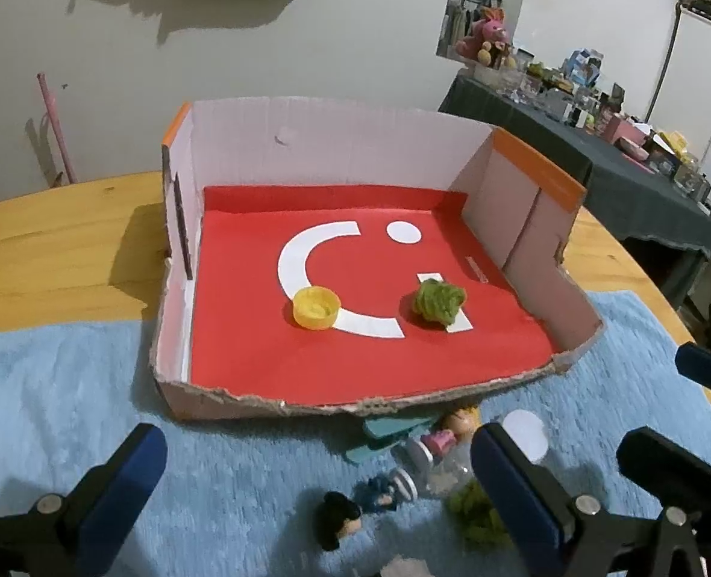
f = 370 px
Input: Looking at this photo, what's the depth of the cut-down cardboard box at column 527, row 240? Measure in meters. No need to be exact.
Output: 0.30
Input: How far into the scene is the surface at column 145, row 48, counting from the camera? Measure in meters. No need to be exact.
Output: 0.81
Input: Out of the surface at column 544, row 204 and the surface at column 484, row 571, which one is the farther away?
Output: surface at column 544, row 204
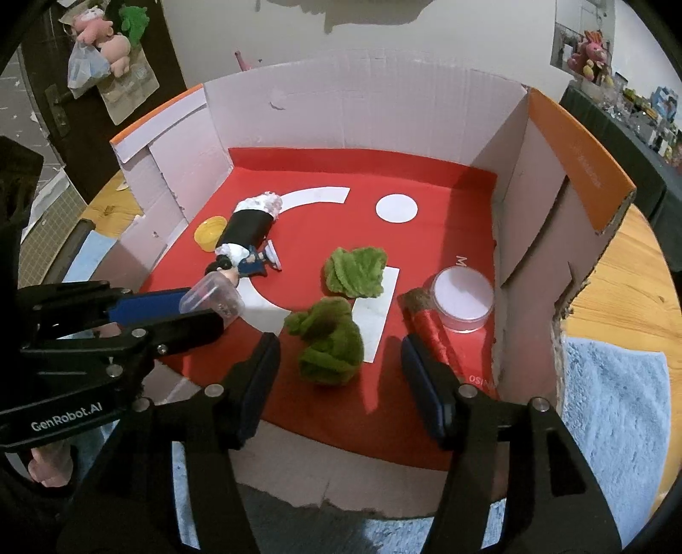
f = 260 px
Input: Looking at this photo, what's the depth of the box walls at column 362, row 111? Measure in meters. No need to be exact.
Output: 0.18
Input: How far into the scene is the surface at column 489, row 309, counting from the camera? Measure in meters. No need to be exact.
Output: 0.13
Input: Out of the red spool at column 431, row 323 and the yellow cap at column 209, row 232, which one is the farther away?
Output: yellow cap
